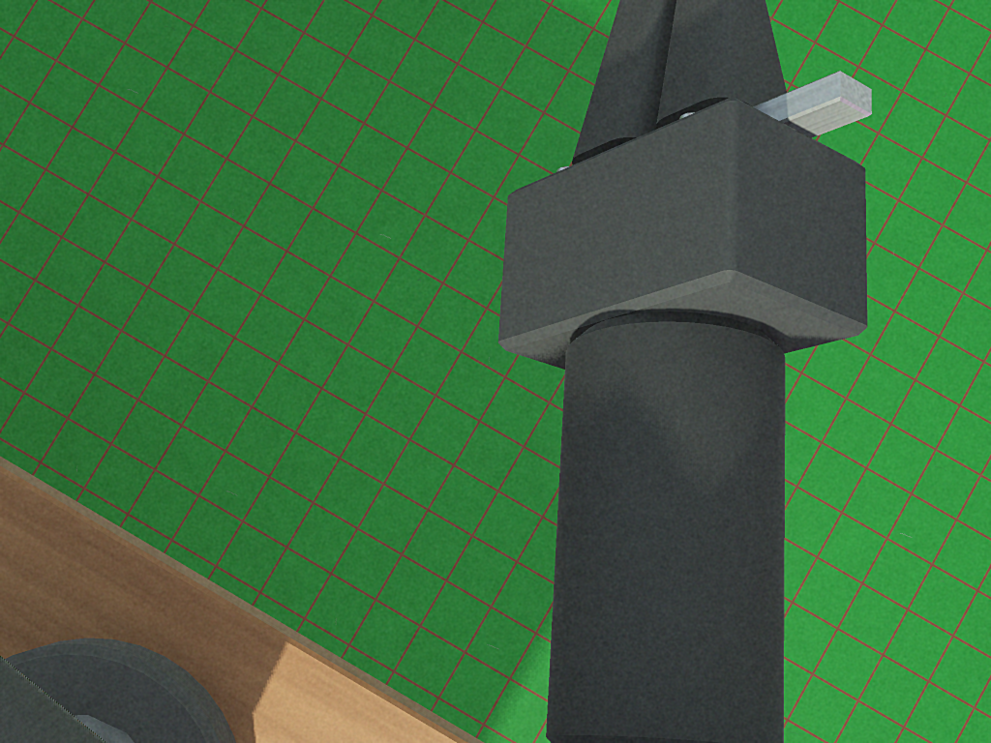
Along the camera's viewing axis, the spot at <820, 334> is 0.3 meters out.
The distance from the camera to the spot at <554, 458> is 1.5 meters.
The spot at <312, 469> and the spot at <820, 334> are 1.3 meters apart.
